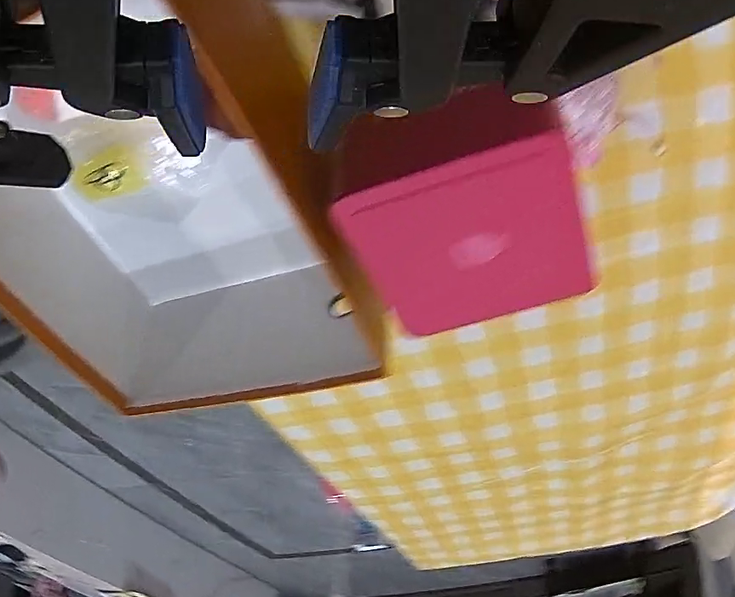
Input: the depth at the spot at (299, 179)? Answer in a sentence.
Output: From the viewpoint of this photo, the spot at (299, 179) is 11.6 inches away.
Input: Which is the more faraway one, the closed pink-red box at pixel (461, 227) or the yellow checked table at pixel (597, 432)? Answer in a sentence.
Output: Between the closed pink-red box at pixel (461, 227) and the yellow checked table at pixel (597, 432), the object deeper in the scene is the yellow checked table.
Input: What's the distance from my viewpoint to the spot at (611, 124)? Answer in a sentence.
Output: The distance from the camera to the spot at (611, 124) is 13.7 inches.
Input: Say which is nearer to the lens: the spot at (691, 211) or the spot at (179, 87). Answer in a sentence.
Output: Depth-wise, of the spot at (691, 211) and the spot at (179, 87), the nearer is the spot at (179, 87).
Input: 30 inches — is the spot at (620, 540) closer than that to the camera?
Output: Nope
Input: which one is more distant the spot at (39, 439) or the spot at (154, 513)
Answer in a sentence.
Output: Between the spot at (39, 439) and the spot at (154, 513), the object deeper in the scene is the spot at (154, 513).
